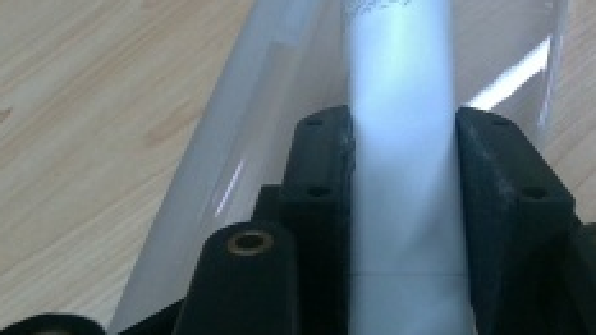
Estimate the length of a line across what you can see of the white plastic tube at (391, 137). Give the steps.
Actual size ≈ 1.7 cm
Edges: (356, 139), (454, 136)
Size in pixels = sqrt((454 - 356)^2 + (139 - 136)^2) = 98 px
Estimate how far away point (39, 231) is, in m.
0.182
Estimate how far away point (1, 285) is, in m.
0.176
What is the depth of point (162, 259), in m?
0.165
